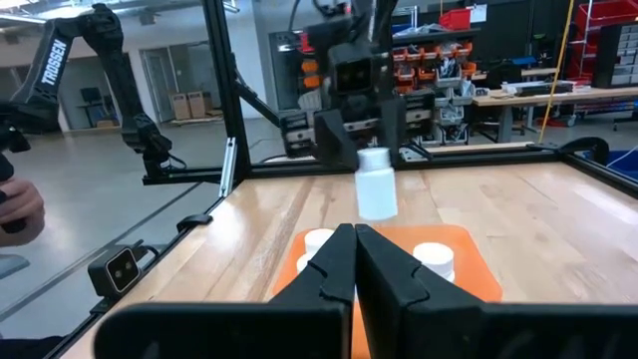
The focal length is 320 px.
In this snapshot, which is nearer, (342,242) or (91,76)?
(342,242)

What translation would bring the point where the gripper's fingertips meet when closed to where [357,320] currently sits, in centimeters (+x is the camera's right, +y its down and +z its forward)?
(2.2, 10.2, 16.7)

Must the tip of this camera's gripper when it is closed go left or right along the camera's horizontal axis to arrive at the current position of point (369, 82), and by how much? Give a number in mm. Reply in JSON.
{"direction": "right", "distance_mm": 46}

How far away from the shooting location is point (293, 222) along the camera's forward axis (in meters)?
0.551

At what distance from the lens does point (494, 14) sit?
3.454 m

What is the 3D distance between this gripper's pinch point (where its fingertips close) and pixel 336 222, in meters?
0.429

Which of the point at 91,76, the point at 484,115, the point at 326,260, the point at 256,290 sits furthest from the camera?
the point at 91,76

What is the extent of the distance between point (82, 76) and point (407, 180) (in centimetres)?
543.3

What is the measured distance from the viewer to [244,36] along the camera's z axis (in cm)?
463.0

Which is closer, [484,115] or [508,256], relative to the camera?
[508,256]

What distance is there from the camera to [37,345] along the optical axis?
1.161 feet

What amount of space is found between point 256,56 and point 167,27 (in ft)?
4.163

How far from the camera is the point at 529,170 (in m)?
0.662

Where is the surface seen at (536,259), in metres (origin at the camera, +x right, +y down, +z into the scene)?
(0.263, 0.096, 0.387)

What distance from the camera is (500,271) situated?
375 millimetres

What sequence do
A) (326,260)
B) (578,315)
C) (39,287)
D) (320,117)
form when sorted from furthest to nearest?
1. (39,287)
2. (320,117)
3. (326,260)
4. (578,315)

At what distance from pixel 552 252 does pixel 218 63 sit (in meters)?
0.689

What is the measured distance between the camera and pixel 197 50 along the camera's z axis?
14.934ft

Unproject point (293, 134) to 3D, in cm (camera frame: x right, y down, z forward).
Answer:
(-3.1, -5.5, 38.2)

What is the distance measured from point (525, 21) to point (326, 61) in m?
4.129

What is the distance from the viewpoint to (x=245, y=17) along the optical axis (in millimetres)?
4580

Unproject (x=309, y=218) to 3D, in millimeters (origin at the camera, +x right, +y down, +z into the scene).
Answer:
(-17, 66, 557)

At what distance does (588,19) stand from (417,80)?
2.465 metres

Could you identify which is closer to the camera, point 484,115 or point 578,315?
point 578,315

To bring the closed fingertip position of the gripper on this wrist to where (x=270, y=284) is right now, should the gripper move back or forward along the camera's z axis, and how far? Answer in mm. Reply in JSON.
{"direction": "forward", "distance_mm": 289}

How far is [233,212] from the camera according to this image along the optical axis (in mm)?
619

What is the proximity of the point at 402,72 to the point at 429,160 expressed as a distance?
1.739 metres
